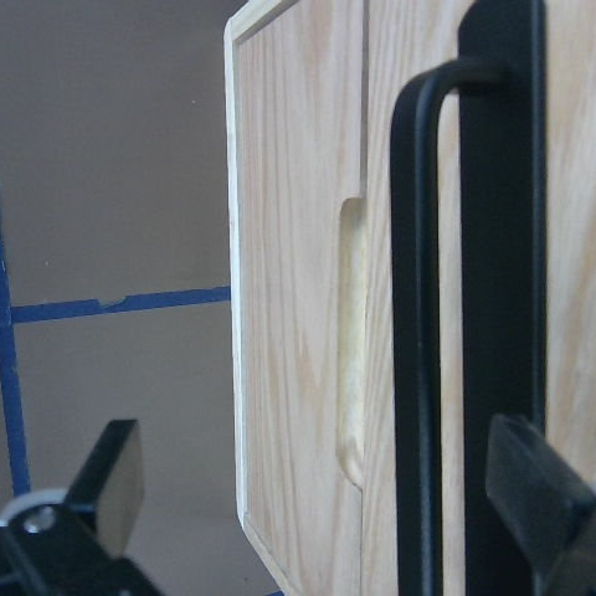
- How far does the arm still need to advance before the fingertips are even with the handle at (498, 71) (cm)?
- 1.1 cm
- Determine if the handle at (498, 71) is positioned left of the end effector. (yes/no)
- no
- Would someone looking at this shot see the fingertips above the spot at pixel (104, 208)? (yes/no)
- no
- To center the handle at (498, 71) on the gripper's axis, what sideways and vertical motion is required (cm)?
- 4.6 cm to the right; 9.6 cm up
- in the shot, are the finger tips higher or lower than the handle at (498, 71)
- lower
